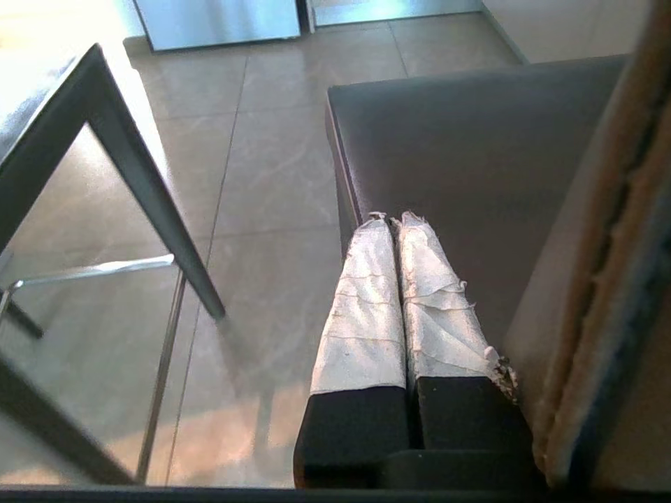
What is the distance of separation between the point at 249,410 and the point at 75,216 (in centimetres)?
81.1

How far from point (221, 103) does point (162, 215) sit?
1.01 m

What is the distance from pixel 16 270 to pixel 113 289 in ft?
0.98

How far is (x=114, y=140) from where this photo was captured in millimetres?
608

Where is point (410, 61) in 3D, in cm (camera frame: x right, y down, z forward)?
(28.4, -71.0, 169.1)

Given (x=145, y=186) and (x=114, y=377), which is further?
(x=114, y=377)

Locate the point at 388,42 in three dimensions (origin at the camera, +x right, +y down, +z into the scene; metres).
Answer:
(0.216, -0.847, 1.830)

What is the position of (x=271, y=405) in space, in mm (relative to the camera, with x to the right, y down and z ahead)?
(-115, 280, 821)

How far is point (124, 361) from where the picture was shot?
0.92 meters

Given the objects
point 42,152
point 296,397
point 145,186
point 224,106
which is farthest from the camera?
point 224,106

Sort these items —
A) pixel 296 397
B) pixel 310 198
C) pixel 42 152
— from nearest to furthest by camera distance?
1. pixel 42 152
2. pixel 296 397
3. pixel 310 198

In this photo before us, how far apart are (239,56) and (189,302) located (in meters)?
1.25

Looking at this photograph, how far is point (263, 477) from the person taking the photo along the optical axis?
2.439 ft

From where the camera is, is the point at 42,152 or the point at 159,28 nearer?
the point at 42,152

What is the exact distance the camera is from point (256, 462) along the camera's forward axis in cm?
75.5

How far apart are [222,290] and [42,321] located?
0.40 metres

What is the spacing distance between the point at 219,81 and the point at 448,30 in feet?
3.11

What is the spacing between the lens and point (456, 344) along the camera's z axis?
0.290 ft

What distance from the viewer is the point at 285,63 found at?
177.7 cm

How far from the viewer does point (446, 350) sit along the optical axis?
8.7 centimetres

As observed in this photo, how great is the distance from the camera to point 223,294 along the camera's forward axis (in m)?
1.01

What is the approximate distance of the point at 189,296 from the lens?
1.02 metres

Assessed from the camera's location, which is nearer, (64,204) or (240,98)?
(64,204)
